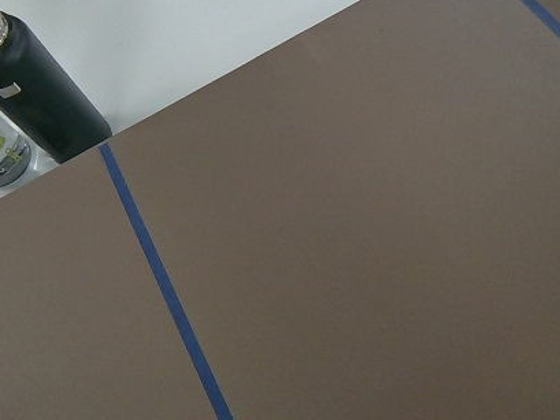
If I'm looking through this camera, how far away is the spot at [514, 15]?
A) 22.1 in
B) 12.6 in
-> A
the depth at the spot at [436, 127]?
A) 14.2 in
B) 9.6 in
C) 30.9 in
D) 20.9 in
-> D
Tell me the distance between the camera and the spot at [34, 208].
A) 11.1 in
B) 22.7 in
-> B
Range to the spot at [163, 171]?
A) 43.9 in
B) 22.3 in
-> B
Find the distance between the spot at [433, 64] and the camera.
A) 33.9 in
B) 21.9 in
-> B
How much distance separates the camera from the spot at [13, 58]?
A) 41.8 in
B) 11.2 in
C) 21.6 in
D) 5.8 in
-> C
